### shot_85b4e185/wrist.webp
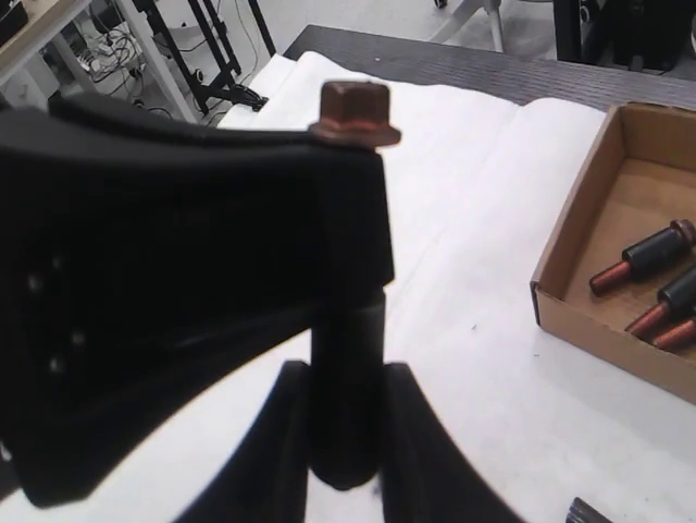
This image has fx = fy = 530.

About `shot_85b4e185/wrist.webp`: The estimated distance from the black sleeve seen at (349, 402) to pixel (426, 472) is 0.029 m.
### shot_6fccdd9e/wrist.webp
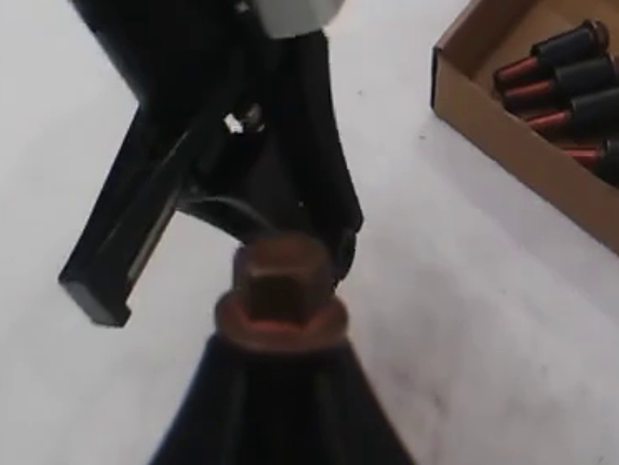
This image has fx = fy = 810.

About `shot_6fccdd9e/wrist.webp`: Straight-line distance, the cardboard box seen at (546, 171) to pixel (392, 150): 0.086 m.
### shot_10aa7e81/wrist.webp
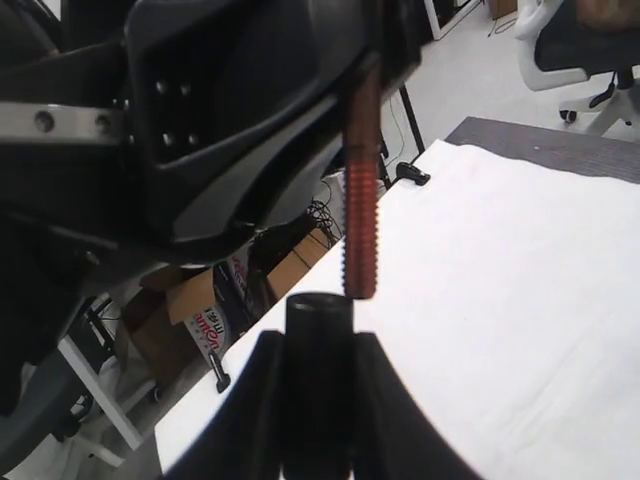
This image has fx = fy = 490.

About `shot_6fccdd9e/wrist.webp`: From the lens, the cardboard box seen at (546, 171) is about 0.423 m away.
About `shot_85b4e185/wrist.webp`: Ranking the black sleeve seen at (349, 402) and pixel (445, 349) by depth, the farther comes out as pixel (445, 349).
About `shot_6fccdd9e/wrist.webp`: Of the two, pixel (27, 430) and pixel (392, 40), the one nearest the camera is pixel (27, 430).
